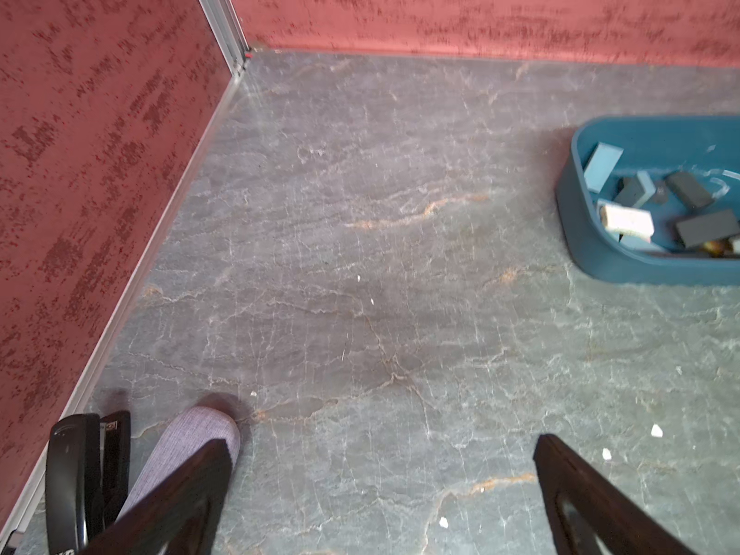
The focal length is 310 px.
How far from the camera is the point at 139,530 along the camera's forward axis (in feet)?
0.214

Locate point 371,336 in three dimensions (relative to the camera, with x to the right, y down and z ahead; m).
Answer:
(0.002, 0.054, 0.307)

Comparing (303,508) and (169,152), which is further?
(169,152)

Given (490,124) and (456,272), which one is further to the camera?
(490,124)

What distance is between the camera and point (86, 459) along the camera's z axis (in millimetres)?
242

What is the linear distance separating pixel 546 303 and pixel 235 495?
1.059 ft

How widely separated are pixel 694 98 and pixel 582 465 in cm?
57.6

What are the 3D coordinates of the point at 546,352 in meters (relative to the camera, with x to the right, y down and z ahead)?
(0.166, 0.066, 0.286)

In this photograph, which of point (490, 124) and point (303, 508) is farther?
point (490, 124)

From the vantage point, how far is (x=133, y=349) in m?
0.320

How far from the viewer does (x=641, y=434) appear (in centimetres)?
25.2

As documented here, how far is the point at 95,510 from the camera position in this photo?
0.240 meters

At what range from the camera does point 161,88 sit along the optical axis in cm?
42.9

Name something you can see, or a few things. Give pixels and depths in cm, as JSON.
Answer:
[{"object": "grey fabric pouch", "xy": [195, 433], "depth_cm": 25.1}, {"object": "black stapler", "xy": [70, 480], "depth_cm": 23.5}]

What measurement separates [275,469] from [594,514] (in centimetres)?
25.7

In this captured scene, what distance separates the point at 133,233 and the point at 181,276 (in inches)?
4.90

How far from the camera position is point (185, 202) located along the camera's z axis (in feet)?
1.293

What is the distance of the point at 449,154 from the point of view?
396 mm
